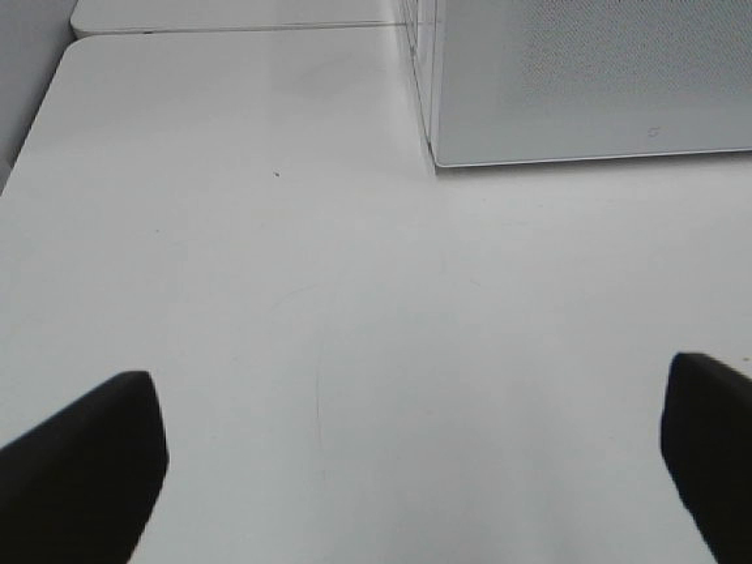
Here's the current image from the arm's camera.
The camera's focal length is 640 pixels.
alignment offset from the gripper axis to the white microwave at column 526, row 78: 3.5 inches right and 1.8 inches up
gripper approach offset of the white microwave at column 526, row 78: 16.0 inches
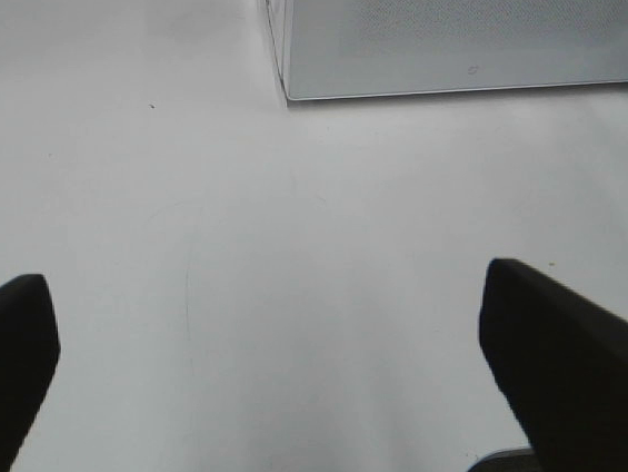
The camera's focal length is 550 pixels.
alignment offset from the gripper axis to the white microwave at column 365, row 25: 3.4 inches right and 1.8 inches up
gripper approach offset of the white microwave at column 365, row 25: 15.1 inches
